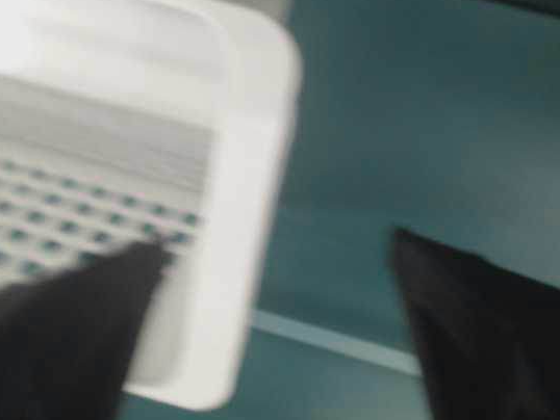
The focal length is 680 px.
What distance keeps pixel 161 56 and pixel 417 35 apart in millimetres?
111

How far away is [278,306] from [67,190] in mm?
123

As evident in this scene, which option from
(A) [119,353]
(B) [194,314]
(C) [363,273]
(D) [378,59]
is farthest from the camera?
(C) [363,273]

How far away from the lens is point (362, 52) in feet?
0.94

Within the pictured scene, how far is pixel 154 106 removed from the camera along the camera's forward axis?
315mm

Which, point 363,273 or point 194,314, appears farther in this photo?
point 363,273

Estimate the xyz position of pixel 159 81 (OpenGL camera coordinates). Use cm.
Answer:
(-5.5, 5.9, -30.9)

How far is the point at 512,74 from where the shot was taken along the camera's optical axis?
27.9 cm

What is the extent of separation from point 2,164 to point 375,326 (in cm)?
20.4

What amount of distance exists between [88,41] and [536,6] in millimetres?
189

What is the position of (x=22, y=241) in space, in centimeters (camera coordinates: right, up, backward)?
(-10.9, -1.3, -28.3)

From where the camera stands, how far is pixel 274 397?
0.39m

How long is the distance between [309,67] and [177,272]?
4.14 inches

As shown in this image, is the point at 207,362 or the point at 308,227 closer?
the point at 207,362

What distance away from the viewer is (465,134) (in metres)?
0.29

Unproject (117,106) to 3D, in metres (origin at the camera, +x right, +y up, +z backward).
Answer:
(-0.077, 0.049, -0.319)

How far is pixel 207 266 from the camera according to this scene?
0.21m

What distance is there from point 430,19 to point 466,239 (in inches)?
4.03

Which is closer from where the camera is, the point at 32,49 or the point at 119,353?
the point at 119,353

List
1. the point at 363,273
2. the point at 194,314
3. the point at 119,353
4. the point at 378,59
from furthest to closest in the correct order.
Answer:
the point at 363,273, the point at 378,59, the point at 194,314, the point at 119,353

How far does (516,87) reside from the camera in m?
0.28

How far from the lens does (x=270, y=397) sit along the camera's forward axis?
0.39 m

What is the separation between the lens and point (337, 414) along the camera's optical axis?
0.38 m
